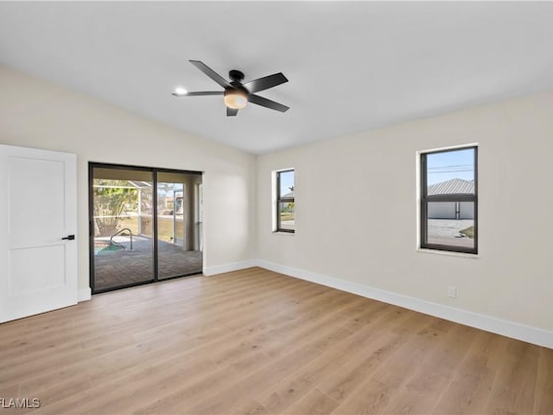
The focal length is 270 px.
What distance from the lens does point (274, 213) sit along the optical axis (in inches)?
232

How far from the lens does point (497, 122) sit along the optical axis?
9.48 feet

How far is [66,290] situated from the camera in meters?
3.82

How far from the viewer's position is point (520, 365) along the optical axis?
2.31 m

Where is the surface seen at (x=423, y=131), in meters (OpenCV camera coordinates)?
(1.93, -1.00, 3.47)

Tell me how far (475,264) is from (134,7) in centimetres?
427

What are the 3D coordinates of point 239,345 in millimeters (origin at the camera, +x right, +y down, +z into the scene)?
(-362, 1386, 2731)

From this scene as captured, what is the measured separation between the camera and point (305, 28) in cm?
221

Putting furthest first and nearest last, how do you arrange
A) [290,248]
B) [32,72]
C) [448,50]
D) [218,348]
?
[290,248] → [32,72] → [218,348] → [448,50]

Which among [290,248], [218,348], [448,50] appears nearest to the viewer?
[448,50]

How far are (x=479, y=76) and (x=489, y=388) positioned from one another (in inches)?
106

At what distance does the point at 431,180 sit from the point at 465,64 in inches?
61.2

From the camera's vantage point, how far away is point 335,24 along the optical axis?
212 centimetres

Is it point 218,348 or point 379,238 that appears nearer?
point 218,348

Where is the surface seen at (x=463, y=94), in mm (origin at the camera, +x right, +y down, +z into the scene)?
(2007, -1201, 2831)

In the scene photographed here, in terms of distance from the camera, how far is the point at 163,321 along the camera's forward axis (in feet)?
10.8

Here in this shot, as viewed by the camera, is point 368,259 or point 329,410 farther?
point 368,259

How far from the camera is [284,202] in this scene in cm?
578

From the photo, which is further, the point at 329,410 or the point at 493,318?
the point at 493,318

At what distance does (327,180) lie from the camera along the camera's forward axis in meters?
4.69

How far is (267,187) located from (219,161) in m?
1.16

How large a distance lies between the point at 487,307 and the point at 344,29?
3.24 metres

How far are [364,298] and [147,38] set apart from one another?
4.20m
